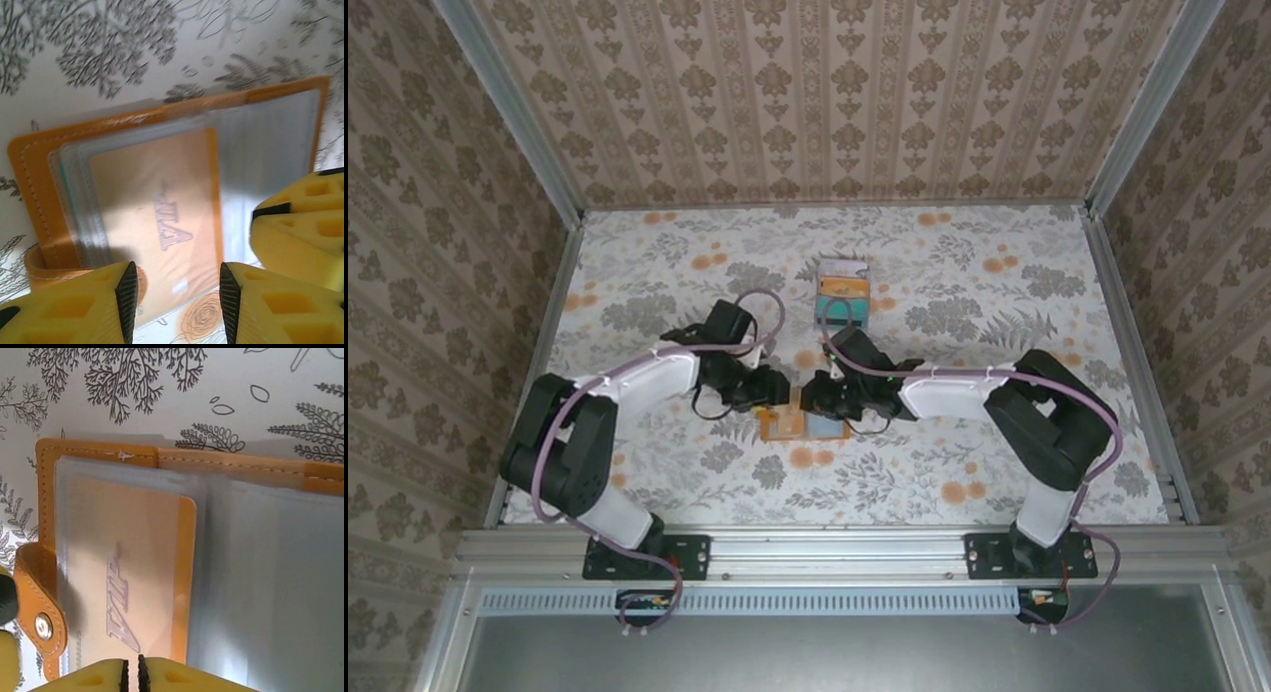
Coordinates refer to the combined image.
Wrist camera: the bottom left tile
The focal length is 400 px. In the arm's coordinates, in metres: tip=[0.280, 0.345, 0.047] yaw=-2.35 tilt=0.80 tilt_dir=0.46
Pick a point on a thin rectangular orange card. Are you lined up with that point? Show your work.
Thin rectangular orange card: pixel (126, 545)
Going straight down, the gripper lands at: (192, 640)
Offset right in the image ≈ -0.026 m
Offset up in the image ≈ 0.022 m
Image right, in the arm's axes = (cos(yaw), sin(yaw)) = (cos(-2.35), sin(-2.35)) = (-0.703, -0.711)
Image up, in the arm's axes = (-sin(yaw), cos(yaw)) = (0.711, -0.703)
Move = offset right × image right + offset up × image up = -0.026 × (-0.703, -0.711) + 0.022 × (0.711, -0.703) = (0.034, 0.003) m
Target = tip + move = (0.280, 0.345) + (0.034, 0.003) = (0.314, 0.348) m
Length of the move = √(0.034² + 0.003²) = 0.034 m
Lined up (within 0.02 m)? 0.034 ≥ 0.02, so no
